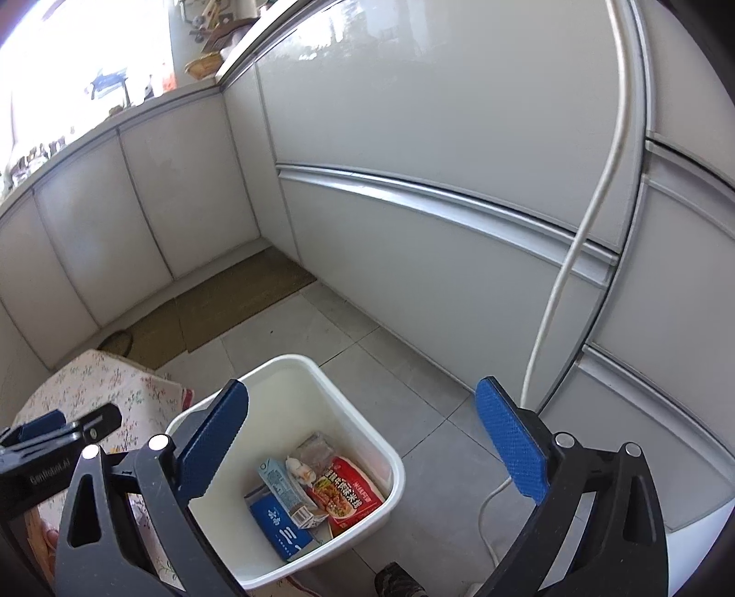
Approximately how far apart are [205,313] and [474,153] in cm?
93.3

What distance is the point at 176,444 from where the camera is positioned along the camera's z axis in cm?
6.3

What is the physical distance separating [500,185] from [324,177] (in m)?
0.352

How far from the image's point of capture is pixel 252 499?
336 mm

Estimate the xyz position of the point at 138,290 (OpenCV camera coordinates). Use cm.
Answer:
(-86.5, -4.9, 84.0)

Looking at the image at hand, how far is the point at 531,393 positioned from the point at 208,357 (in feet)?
2.555

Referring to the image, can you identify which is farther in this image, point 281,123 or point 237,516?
point 281,123

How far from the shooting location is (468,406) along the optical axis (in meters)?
0.522

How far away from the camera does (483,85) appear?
19.0 cm

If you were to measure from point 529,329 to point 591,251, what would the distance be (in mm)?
130

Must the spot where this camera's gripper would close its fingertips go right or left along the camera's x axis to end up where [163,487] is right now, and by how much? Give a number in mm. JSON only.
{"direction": "left", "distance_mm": 48}

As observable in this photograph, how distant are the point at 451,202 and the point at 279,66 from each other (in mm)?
467

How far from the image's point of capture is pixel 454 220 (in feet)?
1.024

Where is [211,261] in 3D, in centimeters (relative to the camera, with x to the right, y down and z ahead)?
(-60.5, -16.9, 101.5)

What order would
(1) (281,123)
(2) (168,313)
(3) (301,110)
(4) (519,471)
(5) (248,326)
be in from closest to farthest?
1. (4) (519,471)
2. (3) (301,110)
3. (1) (281,123)
4. (5) (248,326)
5. (2) (168,313)

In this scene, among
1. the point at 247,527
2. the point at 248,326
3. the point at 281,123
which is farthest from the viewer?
the point at 248,326

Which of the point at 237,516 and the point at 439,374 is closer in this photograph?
the point at 237,516

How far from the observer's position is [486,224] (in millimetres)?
282

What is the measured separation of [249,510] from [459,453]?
0.377 metres

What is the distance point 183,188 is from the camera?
0.805m

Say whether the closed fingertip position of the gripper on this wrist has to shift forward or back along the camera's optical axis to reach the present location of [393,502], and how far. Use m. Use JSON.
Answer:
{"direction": "forward", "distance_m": 0.062}

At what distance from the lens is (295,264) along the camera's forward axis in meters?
1.030

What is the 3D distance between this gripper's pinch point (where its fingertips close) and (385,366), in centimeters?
52.0

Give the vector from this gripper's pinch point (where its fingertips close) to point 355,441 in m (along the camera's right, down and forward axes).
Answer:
(-0.009, 0.131, 0.185)

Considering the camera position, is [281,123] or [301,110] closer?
[301,110]

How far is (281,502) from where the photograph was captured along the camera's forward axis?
0.313m

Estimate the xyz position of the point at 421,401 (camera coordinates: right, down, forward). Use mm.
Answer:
(122, 201, 552)
